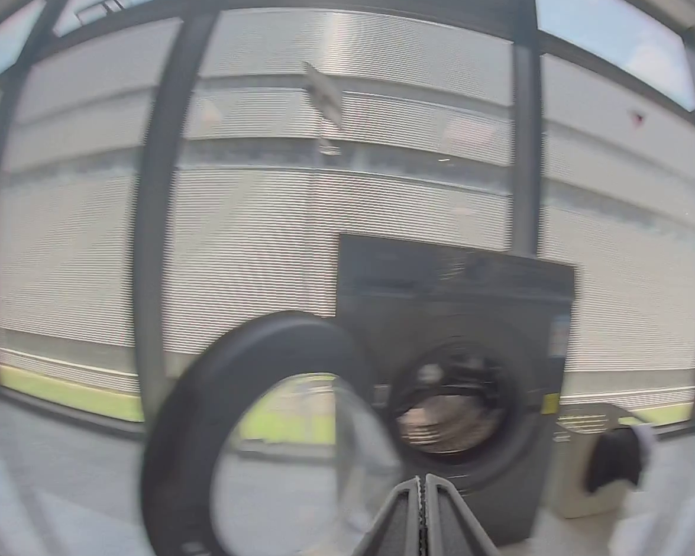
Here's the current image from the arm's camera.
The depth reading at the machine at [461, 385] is 26.0 in.
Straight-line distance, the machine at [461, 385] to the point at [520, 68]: 53.5 in.
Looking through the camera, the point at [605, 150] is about 46.2 in away.
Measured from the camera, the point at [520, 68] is 43.0 in away.
